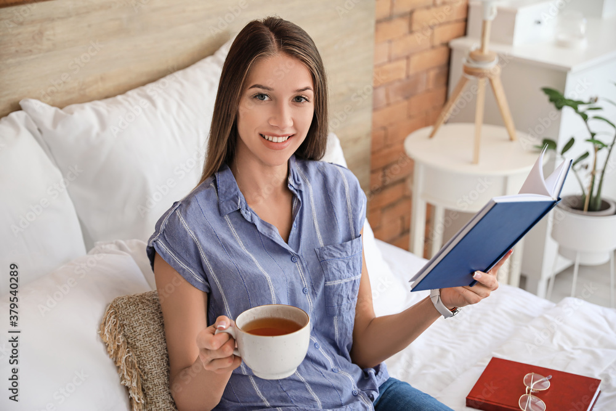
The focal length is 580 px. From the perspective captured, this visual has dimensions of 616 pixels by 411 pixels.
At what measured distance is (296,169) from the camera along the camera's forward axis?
1.13 m

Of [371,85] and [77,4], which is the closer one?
[77,4]

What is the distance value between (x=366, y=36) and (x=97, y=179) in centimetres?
112

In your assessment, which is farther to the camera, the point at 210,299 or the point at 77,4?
the point at 77,4

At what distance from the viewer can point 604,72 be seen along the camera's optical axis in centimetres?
225

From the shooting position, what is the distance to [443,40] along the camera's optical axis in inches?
92.8

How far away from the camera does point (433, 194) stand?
2.00 m

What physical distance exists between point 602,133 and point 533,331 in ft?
4.36

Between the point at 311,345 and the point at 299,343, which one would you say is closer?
the point at 299,343

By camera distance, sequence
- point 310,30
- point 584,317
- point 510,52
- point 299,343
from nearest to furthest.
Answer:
point 299,343 → point 584,317 → point 310,30 → point 510,52

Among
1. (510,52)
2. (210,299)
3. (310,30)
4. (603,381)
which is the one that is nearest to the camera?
(210,299)

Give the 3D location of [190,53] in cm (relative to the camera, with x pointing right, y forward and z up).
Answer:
(-31, 154, 40)

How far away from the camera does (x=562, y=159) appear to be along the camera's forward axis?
2.12 m

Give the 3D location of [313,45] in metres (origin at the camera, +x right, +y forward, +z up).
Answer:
(0.01, 1.04, 0.28)

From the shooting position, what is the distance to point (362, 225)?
115cm

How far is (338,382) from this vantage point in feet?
3.43

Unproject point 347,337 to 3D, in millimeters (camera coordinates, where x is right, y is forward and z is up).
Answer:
(75, 1104, -249)

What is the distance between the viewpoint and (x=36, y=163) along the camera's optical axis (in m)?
1.15

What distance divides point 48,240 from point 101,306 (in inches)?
9.8

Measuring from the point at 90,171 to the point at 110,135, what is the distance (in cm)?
9

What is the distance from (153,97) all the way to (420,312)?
31.0 inches

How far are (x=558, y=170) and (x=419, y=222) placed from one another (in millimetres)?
1289

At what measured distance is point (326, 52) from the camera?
185cm
